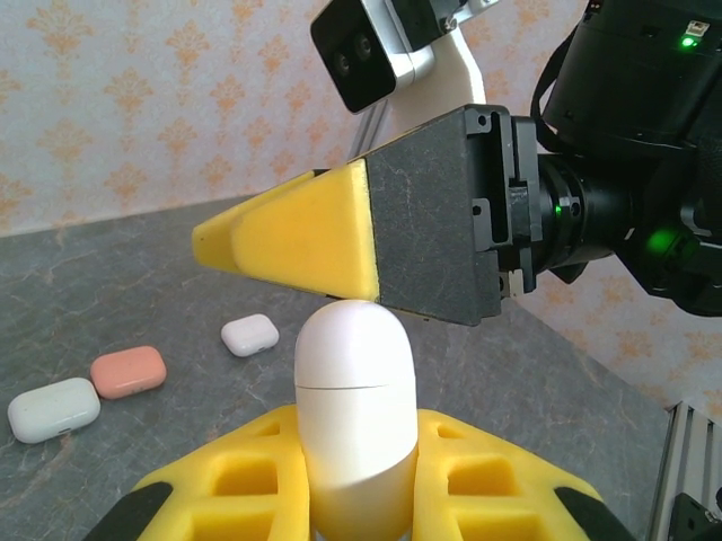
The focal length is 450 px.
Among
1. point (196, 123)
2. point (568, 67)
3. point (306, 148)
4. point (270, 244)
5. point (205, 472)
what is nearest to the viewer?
point (205, 472)

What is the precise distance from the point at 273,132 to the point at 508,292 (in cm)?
67.3

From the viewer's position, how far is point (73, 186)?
552mm

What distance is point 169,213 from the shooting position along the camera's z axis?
25.10 inches

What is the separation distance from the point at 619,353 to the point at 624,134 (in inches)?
26.63

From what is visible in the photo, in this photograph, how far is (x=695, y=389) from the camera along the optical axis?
0.678 metres

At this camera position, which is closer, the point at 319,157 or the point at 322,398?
the point at 322,398

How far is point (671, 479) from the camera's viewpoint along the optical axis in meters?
0.547

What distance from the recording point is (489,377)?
0.588 m

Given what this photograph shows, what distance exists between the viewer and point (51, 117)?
0.490 metres

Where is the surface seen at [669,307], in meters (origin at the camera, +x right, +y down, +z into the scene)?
(0.480, 0.054, 0.672)

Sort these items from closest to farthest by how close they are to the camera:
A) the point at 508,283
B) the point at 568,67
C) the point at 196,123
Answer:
the point at 508,283, the point at 568,67, the point at 196,123

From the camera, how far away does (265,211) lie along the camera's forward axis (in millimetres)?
109

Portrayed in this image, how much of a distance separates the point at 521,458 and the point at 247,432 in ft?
0.150

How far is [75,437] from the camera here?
1.171ft

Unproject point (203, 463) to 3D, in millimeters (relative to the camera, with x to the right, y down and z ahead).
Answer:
(-23, 29, 67)

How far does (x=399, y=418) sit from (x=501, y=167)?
0.290ft

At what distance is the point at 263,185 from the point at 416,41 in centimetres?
68.1

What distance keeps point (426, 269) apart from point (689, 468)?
26.61 inches

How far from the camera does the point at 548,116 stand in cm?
19.5

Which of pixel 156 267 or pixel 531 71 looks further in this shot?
pixel 531 71

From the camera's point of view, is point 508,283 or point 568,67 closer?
point 508,283

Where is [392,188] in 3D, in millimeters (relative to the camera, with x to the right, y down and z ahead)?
(9, -20, 105)
